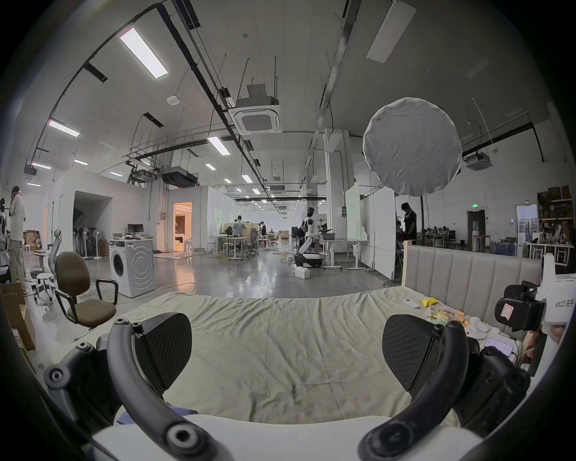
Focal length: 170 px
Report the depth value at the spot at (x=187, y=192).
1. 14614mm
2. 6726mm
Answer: 2
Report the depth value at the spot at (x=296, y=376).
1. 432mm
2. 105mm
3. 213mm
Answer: 1
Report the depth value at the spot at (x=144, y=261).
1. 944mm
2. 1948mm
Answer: 2
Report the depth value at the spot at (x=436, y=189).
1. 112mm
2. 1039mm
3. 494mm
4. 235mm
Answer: 2
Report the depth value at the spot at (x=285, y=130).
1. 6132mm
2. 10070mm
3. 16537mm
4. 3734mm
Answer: 1
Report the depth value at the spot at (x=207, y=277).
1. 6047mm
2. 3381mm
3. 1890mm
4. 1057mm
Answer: 2
